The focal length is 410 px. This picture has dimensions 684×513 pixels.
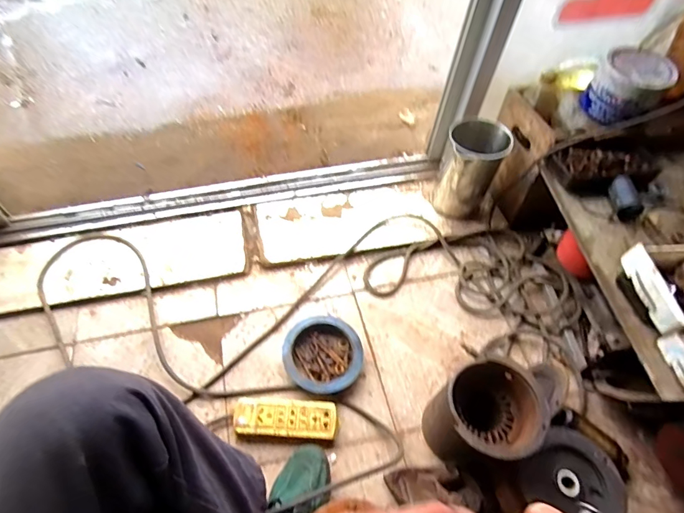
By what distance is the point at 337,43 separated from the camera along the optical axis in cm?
143.5

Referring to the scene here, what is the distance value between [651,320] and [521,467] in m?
0.300

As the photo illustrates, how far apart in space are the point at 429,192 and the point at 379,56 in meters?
0.576

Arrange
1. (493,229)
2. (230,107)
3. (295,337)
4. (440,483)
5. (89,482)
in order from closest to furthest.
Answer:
(89,482) → (440,483) → (295,337) → (493,229) → (230,107)

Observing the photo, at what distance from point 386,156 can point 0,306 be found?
1.063 metres

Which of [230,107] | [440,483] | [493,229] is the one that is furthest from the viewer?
[230,107]

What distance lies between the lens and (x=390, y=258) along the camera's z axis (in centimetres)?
101.4

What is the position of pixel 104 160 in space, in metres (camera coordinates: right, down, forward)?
(-0.670, -0.269, 1.092)

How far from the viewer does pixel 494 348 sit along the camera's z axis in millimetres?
902

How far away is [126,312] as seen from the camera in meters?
0.901

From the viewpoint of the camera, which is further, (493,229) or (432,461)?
(493,229)

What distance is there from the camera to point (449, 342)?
2.949ft

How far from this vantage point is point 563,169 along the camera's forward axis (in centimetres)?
86.3

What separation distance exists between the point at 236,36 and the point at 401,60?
1.938 feet

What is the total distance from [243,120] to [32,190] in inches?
24.06

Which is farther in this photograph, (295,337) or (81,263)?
(81,263)

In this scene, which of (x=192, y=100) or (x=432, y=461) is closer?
(x=432, y=461)

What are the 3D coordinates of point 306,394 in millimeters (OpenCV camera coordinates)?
(-73, 273, 803)

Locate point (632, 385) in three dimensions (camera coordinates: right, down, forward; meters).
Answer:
(0.577, 0.257, 0.872)

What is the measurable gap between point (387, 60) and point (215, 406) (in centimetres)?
120.5

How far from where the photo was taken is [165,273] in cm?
94.4

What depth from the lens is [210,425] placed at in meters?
0.763

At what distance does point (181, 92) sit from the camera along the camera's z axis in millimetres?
1246
